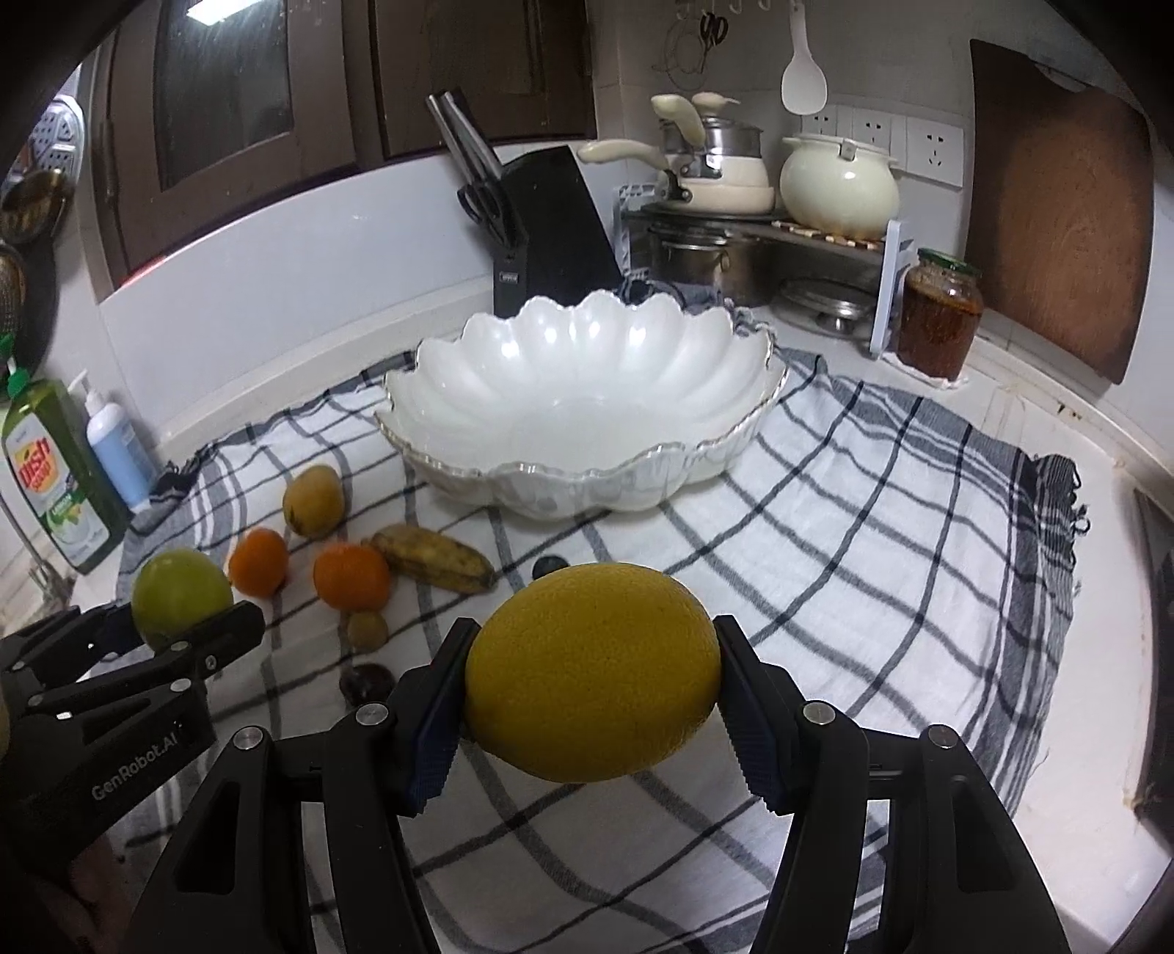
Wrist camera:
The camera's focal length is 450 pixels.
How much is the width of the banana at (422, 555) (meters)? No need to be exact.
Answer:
Looks like 0.03 meters.
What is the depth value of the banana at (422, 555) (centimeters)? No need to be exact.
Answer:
Depth: 23 centimeters.
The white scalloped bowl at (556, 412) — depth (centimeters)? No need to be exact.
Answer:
Somewhere near 37 centimeters.
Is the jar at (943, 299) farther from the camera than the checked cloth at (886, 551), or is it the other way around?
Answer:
Probably the jar.
